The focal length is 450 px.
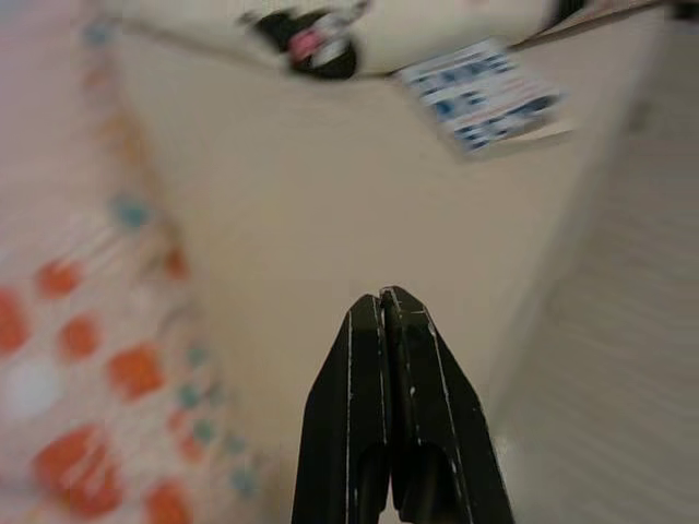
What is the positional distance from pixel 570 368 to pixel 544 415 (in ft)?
0.323

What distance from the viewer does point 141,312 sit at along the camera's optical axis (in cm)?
29.0

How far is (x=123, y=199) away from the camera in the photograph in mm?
326

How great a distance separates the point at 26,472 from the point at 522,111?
581 mm

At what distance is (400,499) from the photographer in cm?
7.4

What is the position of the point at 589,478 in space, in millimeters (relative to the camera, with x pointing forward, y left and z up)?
(781, -413, -382)

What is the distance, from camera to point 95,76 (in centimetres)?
39.6

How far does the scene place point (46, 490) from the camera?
0.789ft

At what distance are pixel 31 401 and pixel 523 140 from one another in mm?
534

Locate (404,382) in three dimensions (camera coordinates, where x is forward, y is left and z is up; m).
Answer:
(0.075, -0.009, -0.020)

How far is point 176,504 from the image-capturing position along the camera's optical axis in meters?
0.250

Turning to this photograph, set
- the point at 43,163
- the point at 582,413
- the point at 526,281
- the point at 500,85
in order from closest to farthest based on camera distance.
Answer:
the point at 43,163 < the point at 526,281 < the point at 500,85 < the point at 582,413

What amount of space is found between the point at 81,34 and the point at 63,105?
0.108m

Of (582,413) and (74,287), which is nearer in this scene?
(74,287)

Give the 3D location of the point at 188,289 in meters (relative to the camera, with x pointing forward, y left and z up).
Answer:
(0.335, 0.124, -0.021)

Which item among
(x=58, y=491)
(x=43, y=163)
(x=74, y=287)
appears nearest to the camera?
(x=58, y=491)

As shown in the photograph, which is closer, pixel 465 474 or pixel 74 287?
pixel 465 474

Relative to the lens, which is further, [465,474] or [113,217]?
[113,217]

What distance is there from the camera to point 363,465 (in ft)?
0.214

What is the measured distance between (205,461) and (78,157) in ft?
0.777

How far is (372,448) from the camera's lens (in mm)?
67

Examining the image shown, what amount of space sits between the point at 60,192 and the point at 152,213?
60 mm

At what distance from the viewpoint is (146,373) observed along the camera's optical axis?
27.4 centimetres
